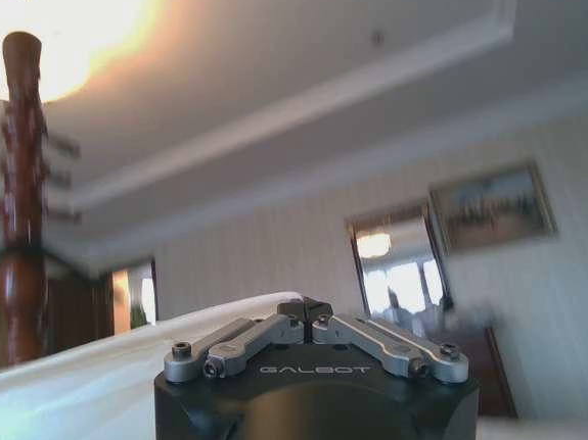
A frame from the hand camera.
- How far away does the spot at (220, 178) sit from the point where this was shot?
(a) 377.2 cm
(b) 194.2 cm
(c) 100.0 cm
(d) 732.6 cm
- a
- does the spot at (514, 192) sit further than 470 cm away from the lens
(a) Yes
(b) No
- b
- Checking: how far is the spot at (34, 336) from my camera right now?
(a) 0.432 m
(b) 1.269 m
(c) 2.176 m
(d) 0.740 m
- d
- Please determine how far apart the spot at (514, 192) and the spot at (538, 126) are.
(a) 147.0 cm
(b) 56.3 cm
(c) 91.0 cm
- b
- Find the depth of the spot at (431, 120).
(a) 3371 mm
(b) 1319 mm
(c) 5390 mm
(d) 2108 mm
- a
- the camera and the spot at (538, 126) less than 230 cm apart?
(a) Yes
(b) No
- b
